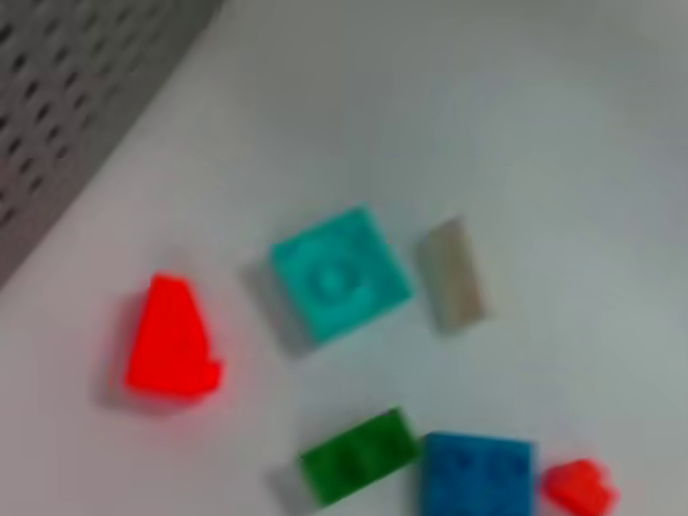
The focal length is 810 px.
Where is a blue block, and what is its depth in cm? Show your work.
Location: (478, 479)
Endpoints: (422, 488), (533, 496)
Size in the image = sqrt((533 - 422)**2 + (496 - 488)**2) = 111 px
True size ~ 3.1 cm
Distance = focal length * true size / size in the image = 810 * 3.1 / 111 = 22.6 cm
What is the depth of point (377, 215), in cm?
25.4
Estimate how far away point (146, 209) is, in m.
0.238
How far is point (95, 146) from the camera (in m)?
0.215
